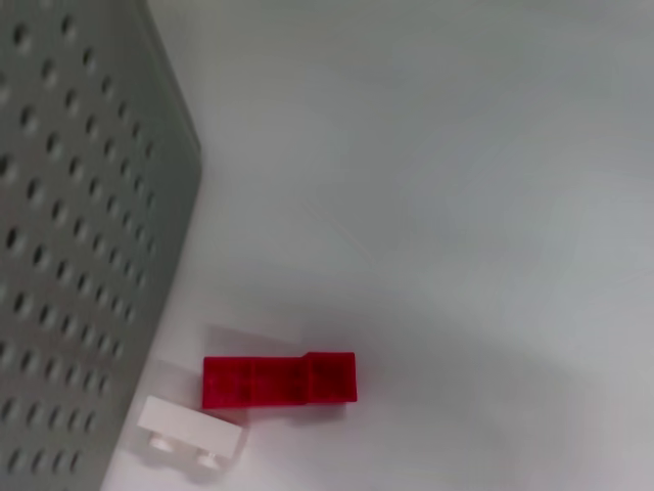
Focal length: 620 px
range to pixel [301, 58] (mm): 240
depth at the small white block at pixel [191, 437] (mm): 185
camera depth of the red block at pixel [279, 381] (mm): 195
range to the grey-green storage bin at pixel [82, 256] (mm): 143
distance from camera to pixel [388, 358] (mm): 203
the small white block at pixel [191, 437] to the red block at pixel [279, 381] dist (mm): 31
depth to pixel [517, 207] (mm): 217
